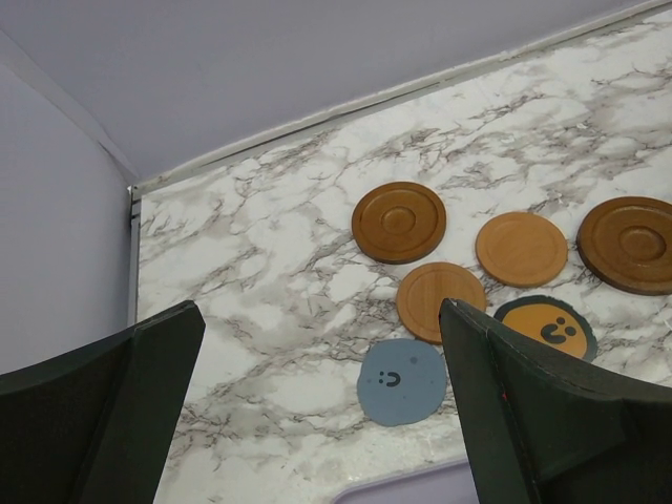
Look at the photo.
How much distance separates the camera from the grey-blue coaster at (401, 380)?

Approximately 39.5 centimetres.

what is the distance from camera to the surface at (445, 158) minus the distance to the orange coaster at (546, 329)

13.1 centimetres more distance.

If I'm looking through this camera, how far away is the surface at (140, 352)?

I'd estimate 10.3 centimetres.

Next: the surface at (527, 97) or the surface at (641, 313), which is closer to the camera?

The surface at (641, 313) is closest.

